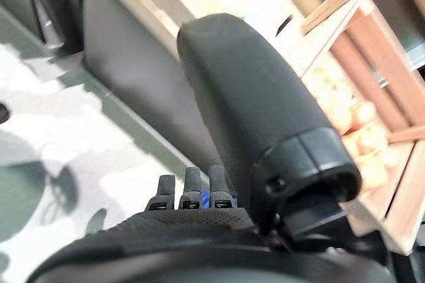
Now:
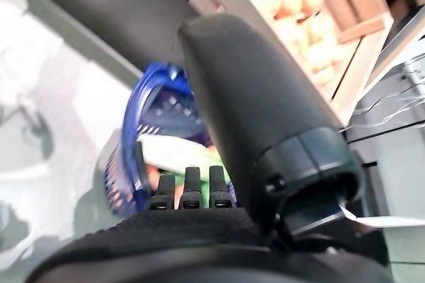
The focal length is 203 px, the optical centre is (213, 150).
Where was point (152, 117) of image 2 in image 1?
hidden
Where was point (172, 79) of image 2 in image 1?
hidden
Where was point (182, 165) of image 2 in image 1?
hidden
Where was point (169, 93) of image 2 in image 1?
hidden
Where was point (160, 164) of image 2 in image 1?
hidden
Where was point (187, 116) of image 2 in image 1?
hidden
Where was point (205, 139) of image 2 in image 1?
hidden
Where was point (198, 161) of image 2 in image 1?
hidden
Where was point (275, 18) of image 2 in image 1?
hidden
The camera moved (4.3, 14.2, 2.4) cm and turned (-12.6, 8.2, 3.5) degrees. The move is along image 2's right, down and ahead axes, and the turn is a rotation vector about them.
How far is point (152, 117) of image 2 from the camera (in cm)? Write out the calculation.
Match in image 1: hidden, so can't triangulate
Estimated depth ≈ 44.7 cm
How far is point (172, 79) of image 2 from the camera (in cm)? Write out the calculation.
Match in image 1: hidden, so can't triangulate
Estimated depth ≈ 36.5 cm
